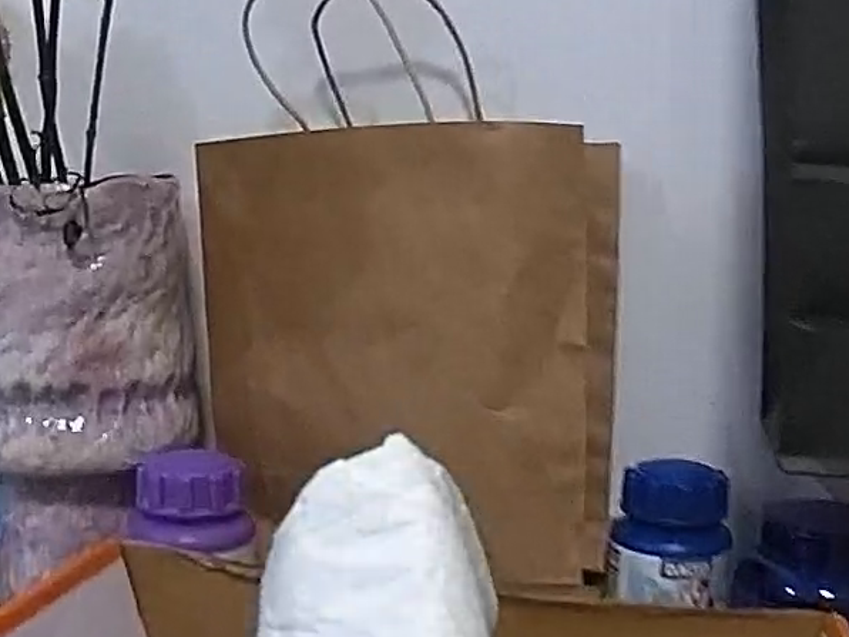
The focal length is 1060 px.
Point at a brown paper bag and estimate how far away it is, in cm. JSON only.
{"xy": [423, 284], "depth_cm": 48.7}
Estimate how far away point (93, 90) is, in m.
0.539
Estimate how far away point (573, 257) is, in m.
0.477
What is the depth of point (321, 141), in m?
0.495
